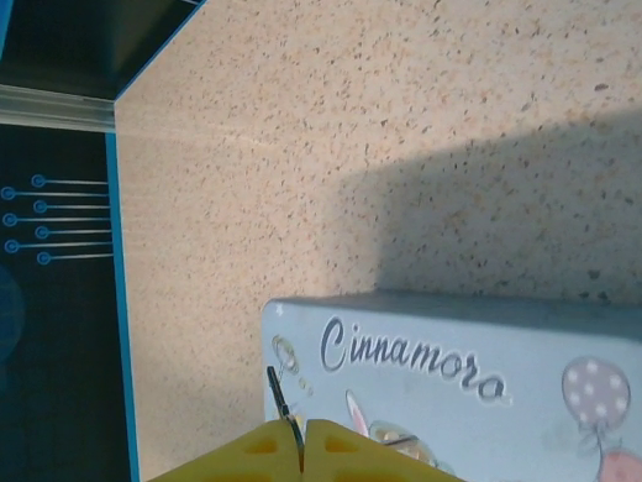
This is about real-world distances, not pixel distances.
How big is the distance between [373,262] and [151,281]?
1.231 ft

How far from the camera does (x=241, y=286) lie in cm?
40.2

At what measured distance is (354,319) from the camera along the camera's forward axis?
0.601ft

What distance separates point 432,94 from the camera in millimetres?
248

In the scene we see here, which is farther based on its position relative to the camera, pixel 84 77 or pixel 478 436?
pixel 84 77

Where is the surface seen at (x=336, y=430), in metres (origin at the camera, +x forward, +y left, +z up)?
(0.084, -0.003, -0.033)

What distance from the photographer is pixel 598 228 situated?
0.620 ft

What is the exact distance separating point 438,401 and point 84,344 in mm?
672

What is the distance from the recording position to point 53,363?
0.663 metres

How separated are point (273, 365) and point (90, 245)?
1.905 ft

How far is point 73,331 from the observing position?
68.4cm

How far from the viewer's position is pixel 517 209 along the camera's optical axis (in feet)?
0.703

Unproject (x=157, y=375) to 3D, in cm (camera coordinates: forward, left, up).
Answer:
(56.9, 19.9, -16.3)

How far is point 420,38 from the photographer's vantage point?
9.99 inches

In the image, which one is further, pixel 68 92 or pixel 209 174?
pixel 68 92

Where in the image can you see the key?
(279, 398)

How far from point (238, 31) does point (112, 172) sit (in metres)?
0.412

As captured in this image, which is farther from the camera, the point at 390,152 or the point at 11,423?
the point at 11,423
